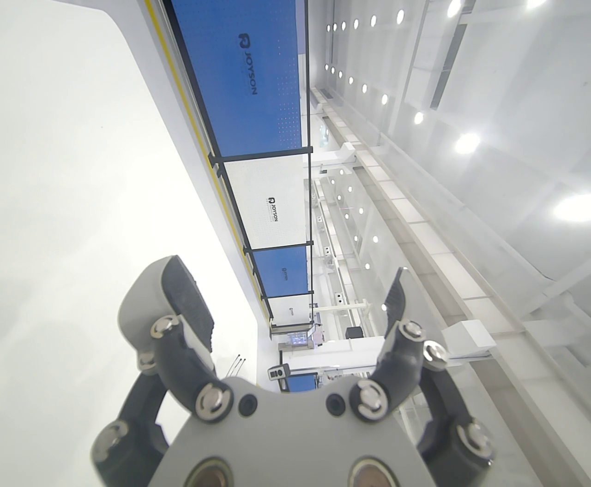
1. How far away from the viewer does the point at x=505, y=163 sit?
The distance from the camera to the point at x=505, y=163 is 221.6 centimetres.
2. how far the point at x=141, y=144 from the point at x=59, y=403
The estimated distance from the point at x=59, y=403 to the point at x=141, y=144 is 31.3 centimetres.
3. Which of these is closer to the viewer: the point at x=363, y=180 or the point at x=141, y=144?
Depth-wise, of the point at x=363, y=180 and the point at x=141, y=144, the nearer is the point at x=141, y=144.
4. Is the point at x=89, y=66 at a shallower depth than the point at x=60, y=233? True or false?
False
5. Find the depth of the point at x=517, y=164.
The z-distance from the camera to the point at x=517, y=164 is 209.4 centimetres.
